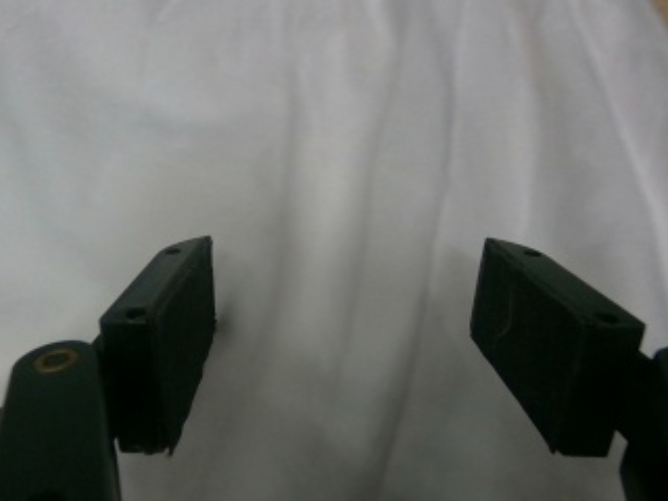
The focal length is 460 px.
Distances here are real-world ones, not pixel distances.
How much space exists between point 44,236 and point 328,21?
0.133 meters

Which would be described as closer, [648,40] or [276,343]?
[276,343]

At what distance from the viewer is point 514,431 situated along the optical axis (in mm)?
104

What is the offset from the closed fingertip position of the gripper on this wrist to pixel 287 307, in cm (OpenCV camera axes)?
(-1.4, 1.0, 2.0)

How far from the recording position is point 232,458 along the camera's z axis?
11.4cm

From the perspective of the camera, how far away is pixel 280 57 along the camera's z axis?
0.568 ft

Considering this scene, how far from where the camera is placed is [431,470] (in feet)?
0.392

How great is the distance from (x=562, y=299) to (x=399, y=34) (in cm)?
14.1

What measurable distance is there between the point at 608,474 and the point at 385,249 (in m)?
0.076

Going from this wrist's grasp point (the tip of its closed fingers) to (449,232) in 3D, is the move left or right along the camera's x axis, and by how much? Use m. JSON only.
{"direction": "right", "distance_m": 0.036}

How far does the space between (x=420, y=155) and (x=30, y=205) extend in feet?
0.426

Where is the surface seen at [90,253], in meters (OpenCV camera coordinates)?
(-0.074, 0.001, 0.133)

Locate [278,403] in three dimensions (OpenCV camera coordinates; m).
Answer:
(-0.015, 0.041, 0.122)

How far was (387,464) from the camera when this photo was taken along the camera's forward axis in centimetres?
11.9

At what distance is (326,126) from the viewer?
0.526 feet

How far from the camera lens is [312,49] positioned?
0.176 metres

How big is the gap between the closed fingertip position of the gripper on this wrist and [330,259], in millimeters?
26

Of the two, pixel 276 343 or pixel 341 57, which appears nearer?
pixel 276 343

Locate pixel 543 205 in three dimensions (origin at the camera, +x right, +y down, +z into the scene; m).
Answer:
(0.068, -0.015, 0.152)

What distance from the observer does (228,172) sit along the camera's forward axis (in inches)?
5.96

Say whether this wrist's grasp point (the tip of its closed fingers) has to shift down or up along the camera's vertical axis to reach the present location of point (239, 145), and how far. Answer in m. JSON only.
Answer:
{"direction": "up", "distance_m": 0.043}

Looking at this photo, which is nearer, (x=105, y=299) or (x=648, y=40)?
(x=105, y=299)

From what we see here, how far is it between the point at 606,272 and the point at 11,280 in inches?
6.97

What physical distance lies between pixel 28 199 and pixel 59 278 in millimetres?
32

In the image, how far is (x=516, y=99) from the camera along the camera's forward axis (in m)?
0.171
